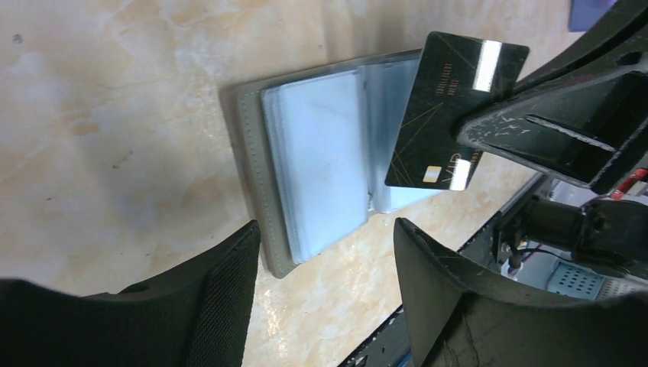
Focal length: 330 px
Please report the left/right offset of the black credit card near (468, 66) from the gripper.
Right 67 millimeters.
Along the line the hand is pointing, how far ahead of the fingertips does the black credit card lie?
63 millimeters.
